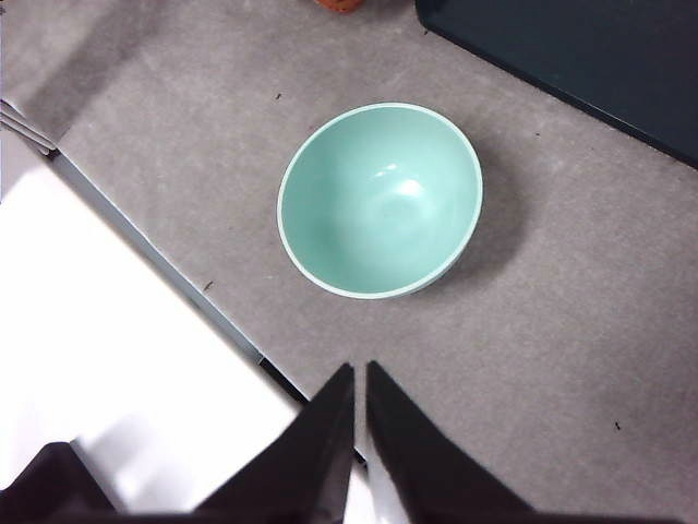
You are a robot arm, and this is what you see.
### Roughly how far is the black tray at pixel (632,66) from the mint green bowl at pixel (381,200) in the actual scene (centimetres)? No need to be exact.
18 centimetres.

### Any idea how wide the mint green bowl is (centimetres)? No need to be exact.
12 centimetres.

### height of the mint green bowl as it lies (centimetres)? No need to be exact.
5 centimetres.

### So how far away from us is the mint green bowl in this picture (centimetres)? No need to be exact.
34 centimetres.

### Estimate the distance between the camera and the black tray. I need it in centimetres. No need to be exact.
31 centimetres.

